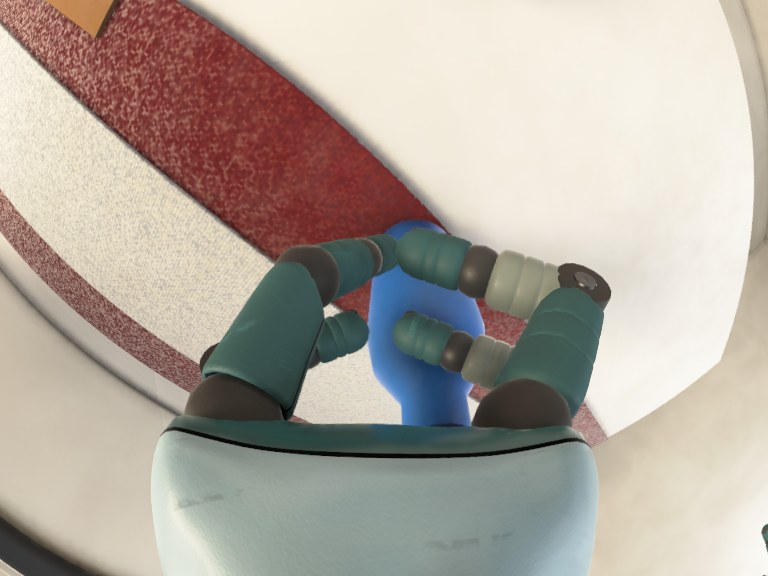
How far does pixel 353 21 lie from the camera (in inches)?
5.38

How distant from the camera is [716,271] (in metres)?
0.251

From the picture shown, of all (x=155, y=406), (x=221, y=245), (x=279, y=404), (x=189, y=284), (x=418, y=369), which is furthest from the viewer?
(x=155, y=406)

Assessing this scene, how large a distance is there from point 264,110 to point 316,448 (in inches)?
8.07

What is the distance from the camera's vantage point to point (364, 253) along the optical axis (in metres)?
0.095

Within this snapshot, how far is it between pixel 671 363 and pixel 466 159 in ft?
1.998

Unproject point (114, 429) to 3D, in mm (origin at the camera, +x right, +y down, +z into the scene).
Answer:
(-496, 260, 347)

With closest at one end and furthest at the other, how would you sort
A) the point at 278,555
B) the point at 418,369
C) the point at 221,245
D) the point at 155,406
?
1. the point at 278,555
2. the point at 418,369
3. the point at 221,245
4. the point at 155,406

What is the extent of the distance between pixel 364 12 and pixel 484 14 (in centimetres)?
7.8

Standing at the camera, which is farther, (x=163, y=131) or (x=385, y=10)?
(x=163, y=131)

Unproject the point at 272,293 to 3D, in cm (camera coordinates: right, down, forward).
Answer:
(-2.4, 0.1, 6.2)

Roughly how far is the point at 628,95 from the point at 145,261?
46.3 centimetres

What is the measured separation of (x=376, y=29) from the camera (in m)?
0.141

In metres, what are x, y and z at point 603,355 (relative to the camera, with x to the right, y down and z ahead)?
(0.323, 0.099, 0.351)

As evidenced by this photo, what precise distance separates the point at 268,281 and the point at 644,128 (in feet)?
0.987

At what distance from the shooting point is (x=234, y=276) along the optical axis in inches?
9.71

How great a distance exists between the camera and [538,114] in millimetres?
171

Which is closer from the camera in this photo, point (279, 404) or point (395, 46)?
point (279, 404)

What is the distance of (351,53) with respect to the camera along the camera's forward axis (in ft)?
0.496

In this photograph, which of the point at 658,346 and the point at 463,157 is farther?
the point at 658,346

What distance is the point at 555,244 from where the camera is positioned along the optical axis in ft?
0.788

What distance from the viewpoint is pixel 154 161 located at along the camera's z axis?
179 millimetres

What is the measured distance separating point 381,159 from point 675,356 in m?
0.643
